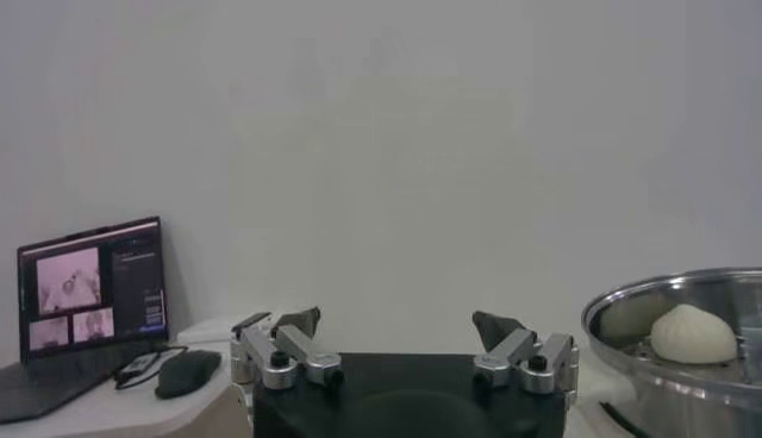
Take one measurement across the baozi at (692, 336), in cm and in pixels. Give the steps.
True size ≈ 6.3 cm
Edge pixels: (692, 306), (692, 363)
Size in pixels = 363 - 306 = 57 px
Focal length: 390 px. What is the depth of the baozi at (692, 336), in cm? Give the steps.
Depth = focal length · true size / size in pixels = 390 · 6.3 / 57 = 43.1 cm
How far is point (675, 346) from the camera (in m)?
0.44
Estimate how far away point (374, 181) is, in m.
0.74
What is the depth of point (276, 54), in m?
0.77
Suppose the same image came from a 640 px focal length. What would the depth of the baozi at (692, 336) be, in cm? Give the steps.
Depth = focal length · true size / size in pixels = 640 · 6.3 / 57 = 70.7 cm
